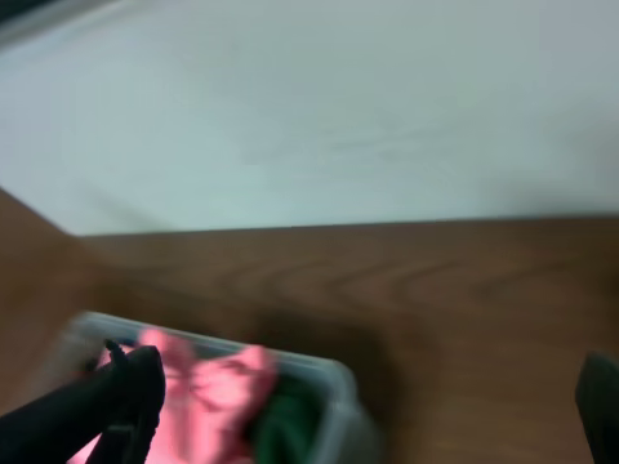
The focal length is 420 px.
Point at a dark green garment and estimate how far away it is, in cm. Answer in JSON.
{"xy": [284, 427], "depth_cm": 32.8}
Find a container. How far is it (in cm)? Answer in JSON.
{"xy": [346, 444], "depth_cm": 36.1}
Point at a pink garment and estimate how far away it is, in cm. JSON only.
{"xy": [217, 391], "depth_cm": 32.2}
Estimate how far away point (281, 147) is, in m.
0.538
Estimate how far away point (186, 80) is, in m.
0.487
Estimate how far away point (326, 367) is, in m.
0.340
